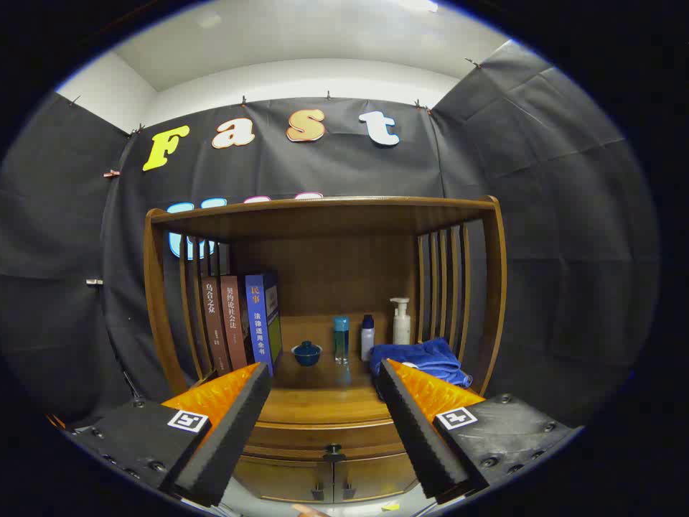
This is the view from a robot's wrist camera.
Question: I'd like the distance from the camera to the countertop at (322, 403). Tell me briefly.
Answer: That's 34.7cm.

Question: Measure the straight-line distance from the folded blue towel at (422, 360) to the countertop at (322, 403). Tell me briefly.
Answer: That's roughly 20.8cm.

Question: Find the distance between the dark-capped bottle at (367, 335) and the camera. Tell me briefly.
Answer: Looks like 54.2cm.

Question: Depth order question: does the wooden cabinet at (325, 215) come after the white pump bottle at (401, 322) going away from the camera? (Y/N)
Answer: N

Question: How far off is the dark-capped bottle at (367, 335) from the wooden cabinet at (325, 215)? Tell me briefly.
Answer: 35.3cm

